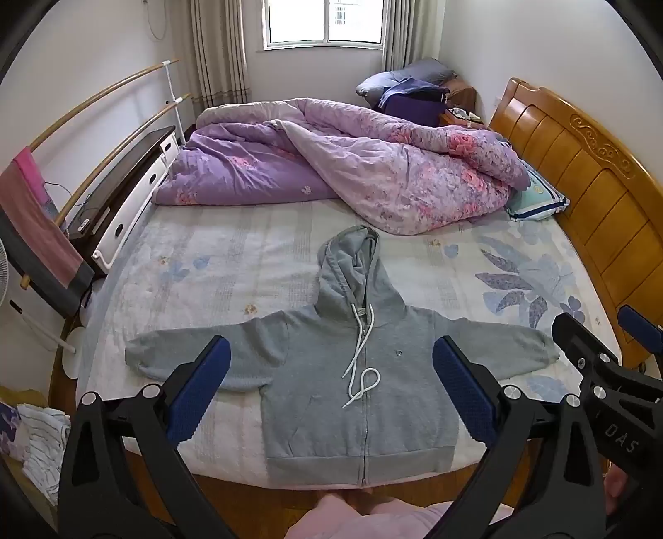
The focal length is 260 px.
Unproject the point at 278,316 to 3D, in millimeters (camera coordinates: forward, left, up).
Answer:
(655, 139, -126)

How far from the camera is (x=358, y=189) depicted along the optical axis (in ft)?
2.87

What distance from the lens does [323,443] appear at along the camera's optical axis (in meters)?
0.46

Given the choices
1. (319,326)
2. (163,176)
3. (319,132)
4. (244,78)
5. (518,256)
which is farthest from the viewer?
(244,78)

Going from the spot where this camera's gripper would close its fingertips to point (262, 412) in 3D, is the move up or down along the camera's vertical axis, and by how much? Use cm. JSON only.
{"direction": "down", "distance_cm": 29.6}

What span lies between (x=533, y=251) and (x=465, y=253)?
0.38 meters

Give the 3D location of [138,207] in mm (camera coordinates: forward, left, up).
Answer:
(1488, 1468, 469)

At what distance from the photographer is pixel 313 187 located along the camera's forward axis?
0.92 metres

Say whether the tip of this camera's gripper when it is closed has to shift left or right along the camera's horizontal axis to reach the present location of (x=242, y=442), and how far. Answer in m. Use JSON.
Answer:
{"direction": "left", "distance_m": 0.203}

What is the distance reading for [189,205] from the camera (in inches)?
36.07

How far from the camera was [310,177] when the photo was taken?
3.003 ft

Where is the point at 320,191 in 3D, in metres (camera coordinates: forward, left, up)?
(0.923, 0.040, 0.289)

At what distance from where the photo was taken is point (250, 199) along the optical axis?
901 mm

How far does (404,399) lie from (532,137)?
1.60 m

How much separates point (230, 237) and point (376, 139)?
71.2 cm

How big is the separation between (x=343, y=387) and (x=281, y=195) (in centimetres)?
69.1

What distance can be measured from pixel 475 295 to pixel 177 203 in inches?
45.96

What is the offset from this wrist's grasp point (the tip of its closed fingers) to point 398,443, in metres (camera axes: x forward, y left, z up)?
(0.332, -0.151, -0.359)

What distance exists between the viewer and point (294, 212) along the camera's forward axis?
910 mm

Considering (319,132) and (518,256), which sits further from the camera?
(319,132)

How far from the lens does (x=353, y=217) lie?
90.3 centimetres

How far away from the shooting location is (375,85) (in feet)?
6.49

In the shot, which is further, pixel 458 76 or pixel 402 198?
pixel 458 76

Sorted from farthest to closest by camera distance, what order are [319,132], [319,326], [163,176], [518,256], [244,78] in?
[244,78] > [163,176] > [319,132] > [518,256] > [319,326]

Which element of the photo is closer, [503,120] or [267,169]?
[267,169]

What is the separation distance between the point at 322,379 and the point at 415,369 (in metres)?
0.23

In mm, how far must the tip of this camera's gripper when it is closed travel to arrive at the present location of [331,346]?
507
